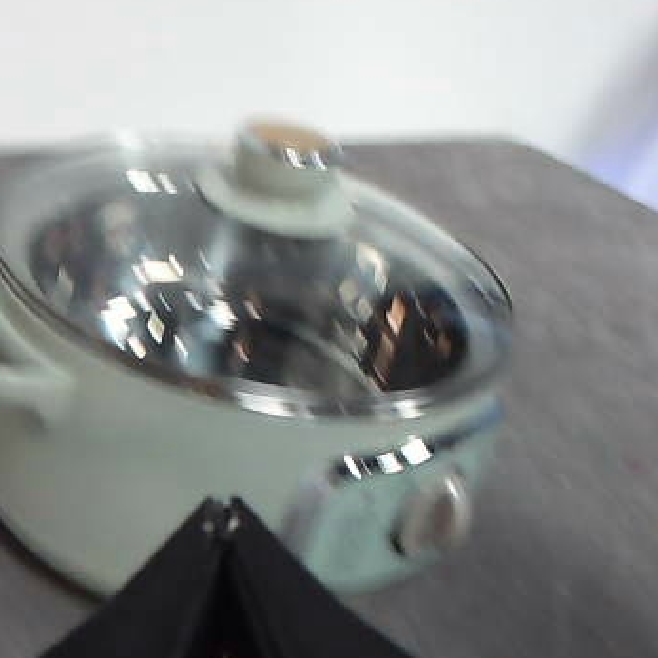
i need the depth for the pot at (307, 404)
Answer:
I'd estimate 30.2 cm.
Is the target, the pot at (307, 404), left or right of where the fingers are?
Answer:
Right for the pot at (307, 404).
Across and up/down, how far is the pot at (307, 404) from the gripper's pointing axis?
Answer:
You'd move 3.0 cm to the right and 5.1 cm down.
